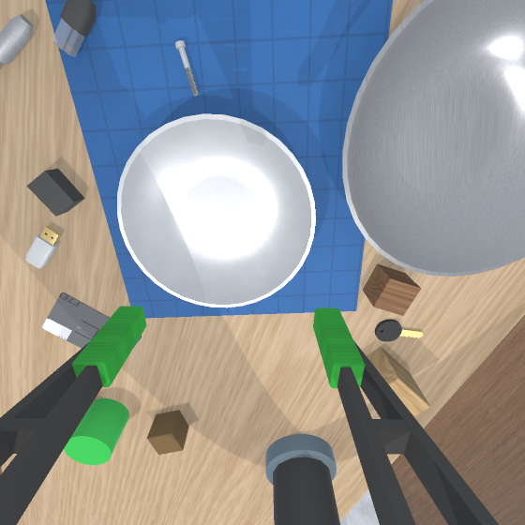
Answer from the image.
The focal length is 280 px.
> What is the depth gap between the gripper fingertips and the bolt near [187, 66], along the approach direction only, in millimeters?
139mm or so.
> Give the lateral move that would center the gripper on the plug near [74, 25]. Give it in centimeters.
Estimate: 10.3cm to the left.
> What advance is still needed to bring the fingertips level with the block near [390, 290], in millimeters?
That'd be 119mm.
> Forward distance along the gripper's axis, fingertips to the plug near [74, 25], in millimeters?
Something like 132mm.
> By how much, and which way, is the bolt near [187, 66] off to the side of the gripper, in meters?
Roughly 0.037m to the left for the bolt near [187, 66].
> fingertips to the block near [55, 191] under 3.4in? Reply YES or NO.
NO.
